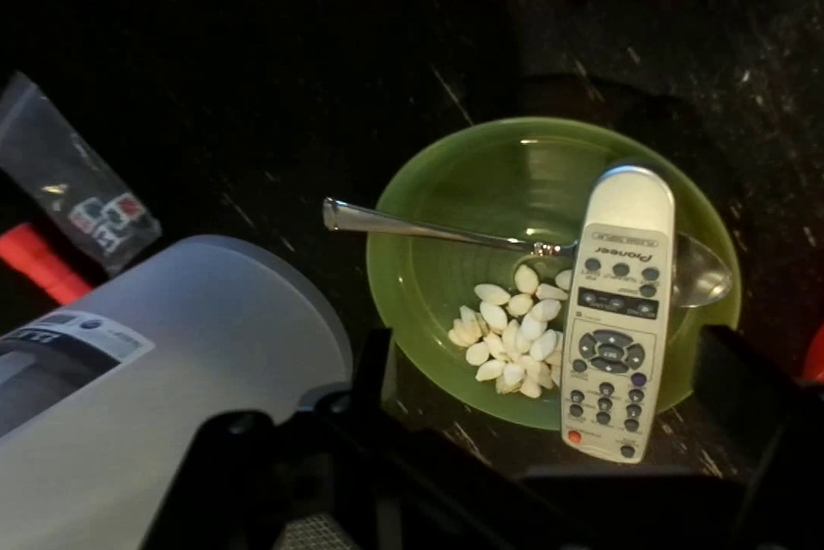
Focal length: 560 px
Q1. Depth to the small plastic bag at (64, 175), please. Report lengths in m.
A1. 0.365 m

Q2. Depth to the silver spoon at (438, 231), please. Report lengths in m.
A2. 0.278 m

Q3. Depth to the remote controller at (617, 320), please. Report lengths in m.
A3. 0.223 m

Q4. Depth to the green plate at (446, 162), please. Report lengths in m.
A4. 0.275 m

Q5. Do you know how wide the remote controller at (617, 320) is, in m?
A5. 0.039 m

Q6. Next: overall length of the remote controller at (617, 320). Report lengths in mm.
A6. 129 mm

